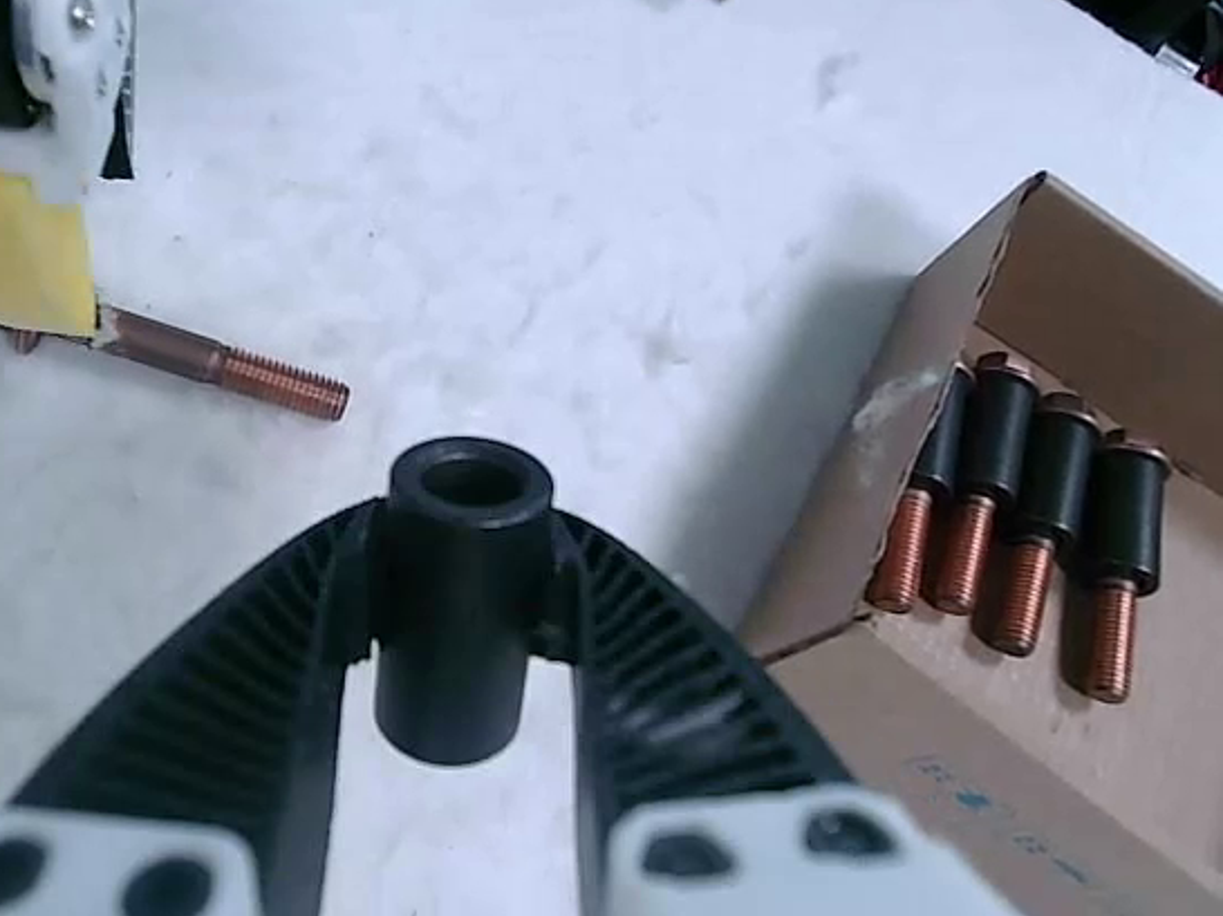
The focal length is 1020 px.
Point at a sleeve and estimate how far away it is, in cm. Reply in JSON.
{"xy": [458, 619], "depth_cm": 12.0}
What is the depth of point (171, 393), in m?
0.219
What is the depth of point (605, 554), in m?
0.120
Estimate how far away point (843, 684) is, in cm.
19.4
